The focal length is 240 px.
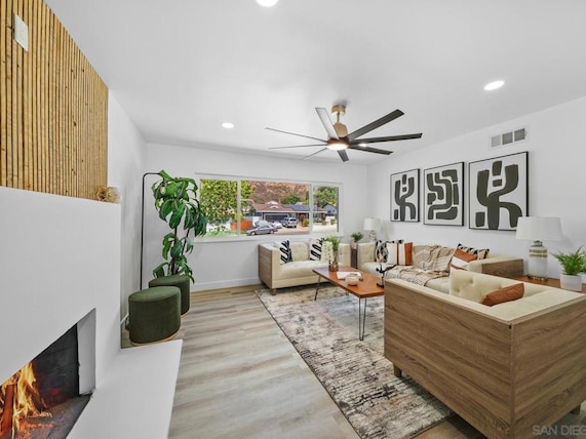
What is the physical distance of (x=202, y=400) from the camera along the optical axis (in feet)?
5.80

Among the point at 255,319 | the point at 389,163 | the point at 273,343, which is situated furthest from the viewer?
the point at 389,163

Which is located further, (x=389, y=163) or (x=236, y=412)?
(x=389, y=163)

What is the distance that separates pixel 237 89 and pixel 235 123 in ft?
2.81

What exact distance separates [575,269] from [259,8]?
341cm

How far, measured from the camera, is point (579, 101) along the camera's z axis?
7.87 ft

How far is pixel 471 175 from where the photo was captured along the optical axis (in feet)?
11.2

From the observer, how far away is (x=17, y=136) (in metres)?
1.19

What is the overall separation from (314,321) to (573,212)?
3098 mm

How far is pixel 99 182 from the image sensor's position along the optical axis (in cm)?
214

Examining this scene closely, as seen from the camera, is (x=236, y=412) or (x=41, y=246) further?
(x=236, y=412)

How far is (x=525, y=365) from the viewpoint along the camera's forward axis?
3.80 feet

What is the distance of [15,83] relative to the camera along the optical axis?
1170mm

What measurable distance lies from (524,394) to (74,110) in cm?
318

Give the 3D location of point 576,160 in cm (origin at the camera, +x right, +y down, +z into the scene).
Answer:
(304, -63, 244)

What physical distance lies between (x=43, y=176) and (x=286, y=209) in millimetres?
3856

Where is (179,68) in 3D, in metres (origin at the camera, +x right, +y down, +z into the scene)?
(-0.94, -1.26, 2.05)

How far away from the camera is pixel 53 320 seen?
115 cm

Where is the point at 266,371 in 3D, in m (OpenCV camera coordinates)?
(-0.22, 1.31, 2.07)

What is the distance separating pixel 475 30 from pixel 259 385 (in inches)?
117

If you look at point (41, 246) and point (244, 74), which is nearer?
point (41, 246)

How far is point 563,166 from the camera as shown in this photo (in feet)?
8.30

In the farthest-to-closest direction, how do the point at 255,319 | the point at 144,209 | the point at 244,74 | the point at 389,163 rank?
the point at 389,163 > the point at 144,209 > the point at 255,319 > the point at 244,74
